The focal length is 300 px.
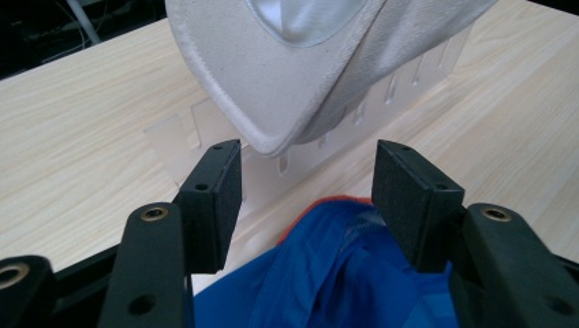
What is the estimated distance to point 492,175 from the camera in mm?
245

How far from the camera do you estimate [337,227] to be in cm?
18.9

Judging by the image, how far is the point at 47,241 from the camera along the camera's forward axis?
22.6 cm

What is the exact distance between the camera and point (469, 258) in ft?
0.226

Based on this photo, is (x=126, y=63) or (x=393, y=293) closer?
(x=393, y=293)

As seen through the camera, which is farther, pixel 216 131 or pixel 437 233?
pixel 216 131

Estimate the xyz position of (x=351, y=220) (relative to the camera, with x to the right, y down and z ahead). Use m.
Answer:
(0.040, 0.037, 0.193)

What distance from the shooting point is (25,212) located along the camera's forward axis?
24.2 centimetres

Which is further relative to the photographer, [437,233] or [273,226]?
[273,226]

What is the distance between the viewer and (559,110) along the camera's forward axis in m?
0.288

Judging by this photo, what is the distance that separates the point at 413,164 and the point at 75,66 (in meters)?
0.433

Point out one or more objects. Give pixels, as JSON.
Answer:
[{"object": "brim", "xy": [238, 103]}]

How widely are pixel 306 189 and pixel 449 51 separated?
19.8cm

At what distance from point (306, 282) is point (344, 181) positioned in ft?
0.350

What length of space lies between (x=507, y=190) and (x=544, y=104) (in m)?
0.128

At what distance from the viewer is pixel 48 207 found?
244mm

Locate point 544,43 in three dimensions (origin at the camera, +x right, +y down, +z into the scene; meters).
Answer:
(0.309, -0.147, 0.358)

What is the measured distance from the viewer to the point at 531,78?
319 millimetres
